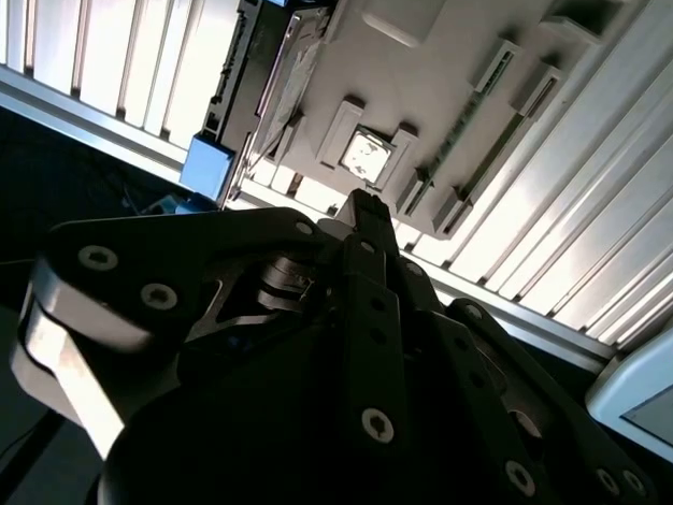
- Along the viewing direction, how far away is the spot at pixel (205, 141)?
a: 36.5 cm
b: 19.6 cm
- b: 19.6 cm
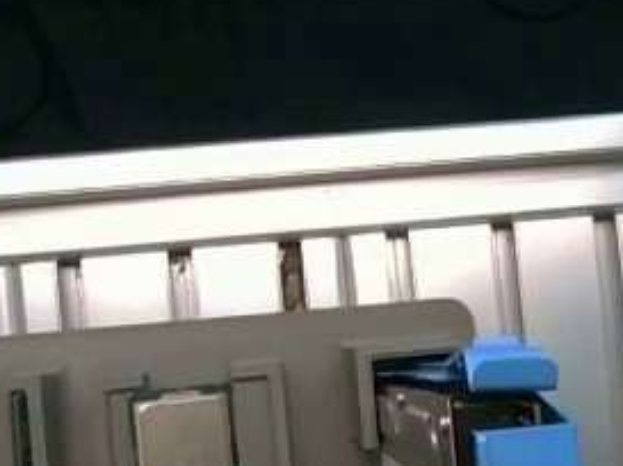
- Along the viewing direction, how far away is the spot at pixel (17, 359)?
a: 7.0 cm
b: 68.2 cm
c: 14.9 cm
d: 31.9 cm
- d: 31.9 cm
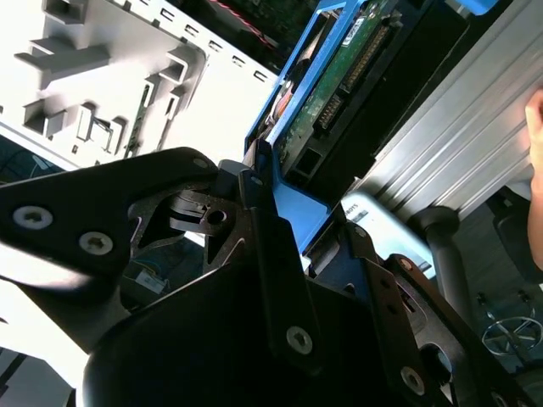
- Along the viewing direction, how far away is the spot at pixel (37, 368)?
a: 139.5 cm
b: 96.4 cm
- b: 96.4 cm
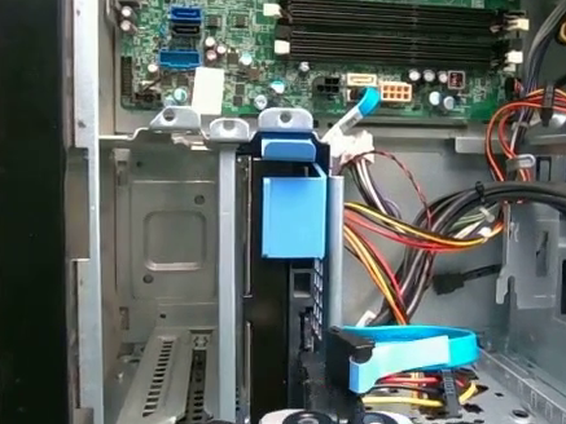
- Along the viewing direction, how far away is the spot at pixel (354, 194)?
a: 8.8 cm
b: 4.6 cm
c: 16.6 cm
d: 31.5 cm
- d: 31.5 cm
